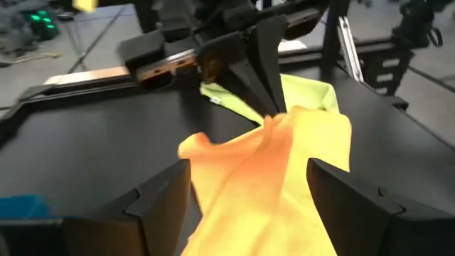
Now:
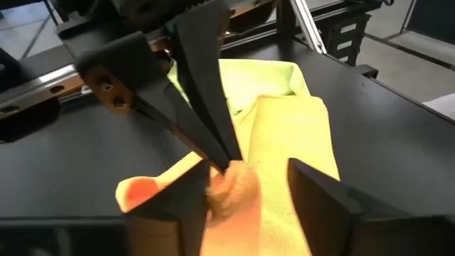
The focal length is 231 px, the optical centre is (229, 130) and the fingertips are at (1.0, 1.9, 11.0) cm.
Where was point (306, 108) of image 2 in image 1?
[333, 122]
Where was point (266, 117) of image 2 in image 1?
[297, 124]
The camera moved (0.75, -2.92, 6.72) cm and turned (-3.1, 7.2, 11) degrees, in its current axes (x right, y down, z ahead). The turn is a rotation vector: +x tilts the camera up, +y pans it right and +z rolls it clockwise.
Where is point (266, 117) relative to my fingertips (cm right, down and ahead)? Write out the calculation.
Same point in image 1: (297, 124)
Lens distortion: small
Corrected for the turn = (297, 124) rotated by (3.1, -7.2, -11) degrees = (263, 102)
Disparity in y = 102 - 117 = -15 px
Pixels from centre = 102 - 130 = -28 px
Depth = (focal length * move down - pixels from centre * move ahead) / disparity = (231 * (-2.92) - (-28) * 6.72) / (-15) = (-674.52 - (-188.16)) / (-15) = -486.36 / (-15) = 32.4 cm
Right of the camera = (x - centre x) * depth / focal length = (266 - 229) * 32.4 / 231 = 5.2 cm
Down from the camera = (y - centre y) * depth / focal length = (117 - 130) * 32.4 / 231 = -1.8 cm
Offset = (right, down, depth) - fingertips = (5.2, -1.8, 32.4) - (1.0, 1.9, 11.0) = (4.2, -3.7, 21.4) cm
Between the fingers? no
